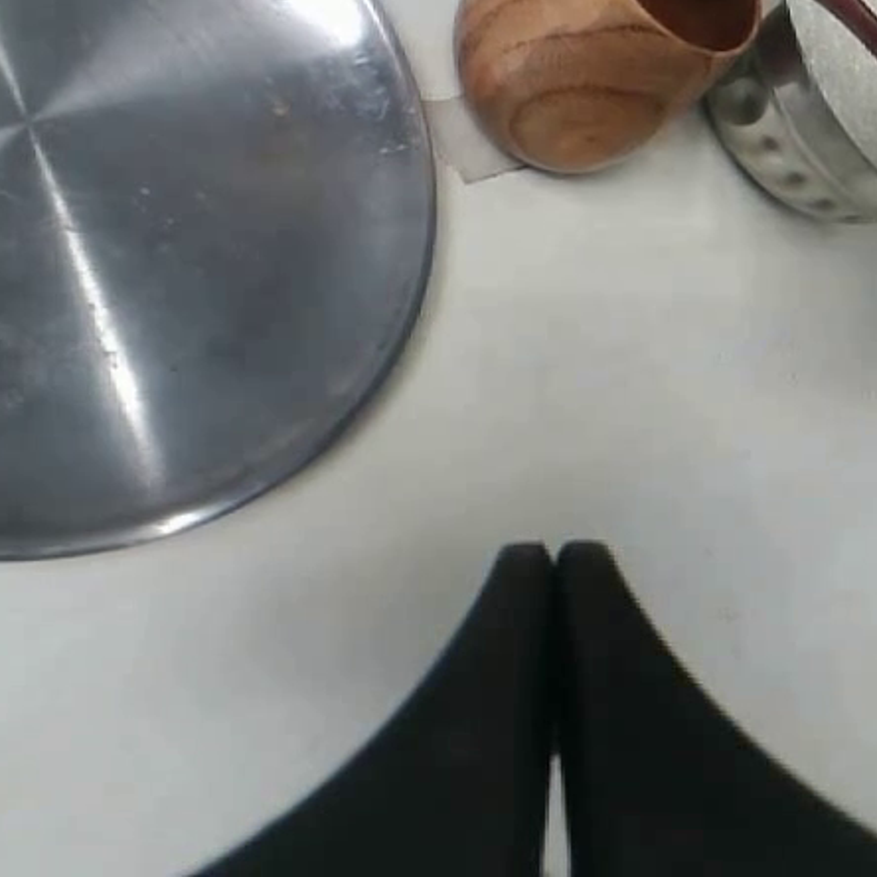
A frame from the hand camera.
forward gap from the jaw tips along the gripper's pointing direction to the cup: 6.9 inches
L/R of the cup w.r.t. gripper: right
